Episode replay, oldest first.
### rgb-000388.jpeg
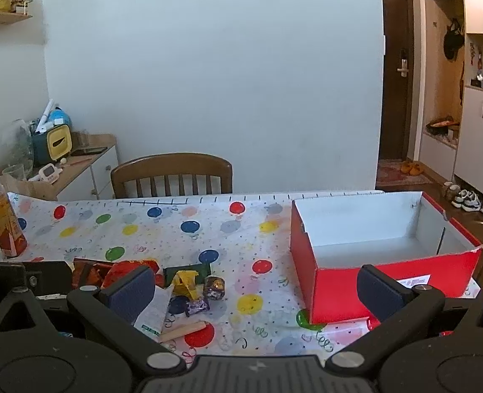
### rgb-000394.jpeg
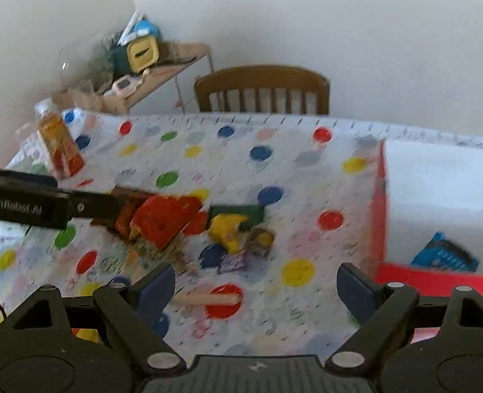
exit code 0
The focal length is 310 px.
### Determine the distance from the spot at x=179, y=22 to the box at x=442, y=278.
Approx. 1.38 metres.

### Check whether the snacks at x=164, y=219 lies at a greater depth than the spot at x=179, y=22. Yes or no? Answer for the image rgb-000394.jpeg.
No.

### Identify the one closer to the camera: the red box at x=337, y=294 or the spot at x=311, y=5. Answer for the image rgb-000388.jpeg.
The red box at x=337, y=294.

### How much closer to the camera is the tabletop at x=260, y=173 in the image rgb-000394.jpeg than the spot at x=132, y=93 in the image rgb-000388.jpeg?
0.77 metres.

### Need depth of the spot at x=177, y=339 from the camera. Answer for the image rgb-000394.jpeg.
Approx. 0.32 metres.

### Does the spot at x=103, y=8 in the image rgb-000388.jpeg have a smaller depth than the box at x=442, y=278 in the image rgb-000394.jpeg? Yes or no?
No.

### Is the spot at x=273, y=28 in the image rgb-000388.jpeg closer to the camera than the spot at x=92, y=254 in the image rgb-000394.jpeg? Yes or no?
No.

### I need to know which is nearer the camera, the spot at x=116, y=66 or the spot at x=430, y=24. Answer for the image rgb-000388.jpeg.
The spot at x=116, y=66.

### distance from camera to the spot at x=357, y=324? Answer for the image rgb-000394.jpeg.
Approx. 0.29 metres.

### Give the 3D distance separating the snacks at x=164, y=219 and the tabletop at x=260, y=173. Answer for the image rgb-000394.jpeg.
Approx. 0.19 metres.

